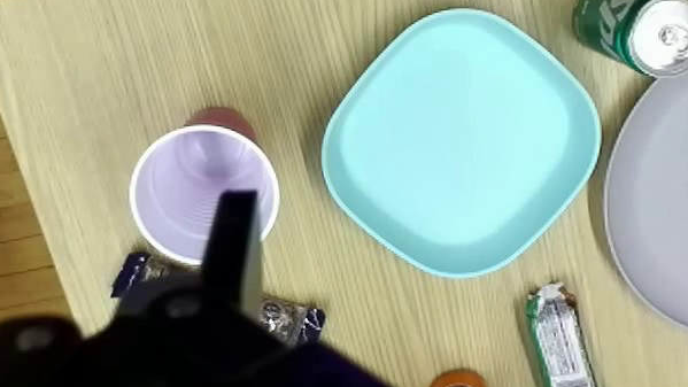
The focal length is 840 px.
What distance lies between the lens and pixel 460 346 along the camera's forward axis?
2.318 feet

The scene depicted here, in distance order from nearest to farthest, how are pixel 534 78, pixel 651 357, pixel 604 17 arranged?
pixel 604 17
pixel 534 78
pixel 651 357

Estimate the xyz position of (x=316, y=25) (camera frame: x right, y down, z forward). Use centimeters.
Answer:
(-2.1, -12.5, 61.6)

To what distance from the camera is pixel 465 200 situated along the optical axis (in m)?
0.67

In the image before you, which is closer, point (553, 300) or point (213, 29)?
point (213, 29)

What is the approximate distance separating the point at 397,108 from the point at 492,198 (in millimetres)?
106

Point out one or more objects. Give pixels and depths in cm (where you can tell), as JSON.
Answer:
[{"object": "dark wrapped bar", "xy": [290, 320]}, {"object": "turquoise square dish", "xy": [463, 140], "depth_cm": 65.2}, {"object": "magenta cup", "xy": [188, 173], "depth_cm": 63.6}, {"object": "green-white wrapped bar", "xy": [564, 347], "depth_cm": 68.8}]

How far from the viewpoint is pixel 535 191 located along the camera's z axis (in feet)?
2.19

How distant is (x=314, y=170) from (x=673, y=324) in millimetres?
317

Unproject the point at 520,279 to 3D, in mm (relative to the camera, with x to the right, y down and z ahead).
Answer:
(143, 69, 691)

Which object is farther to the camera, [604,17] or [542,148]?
[542,148]

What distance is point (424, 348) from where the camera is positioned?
0.71 metres

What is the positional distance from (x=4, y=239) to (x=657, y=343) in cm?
108.4

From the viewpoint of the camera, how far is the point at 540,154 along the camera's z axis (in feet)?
2.16

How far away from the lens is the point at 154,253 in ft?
2.17

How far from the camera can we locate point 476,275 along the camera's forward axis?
664 mm

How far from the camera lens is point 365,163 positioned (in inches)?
25.71

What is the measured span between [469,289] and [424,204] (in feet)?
0.27
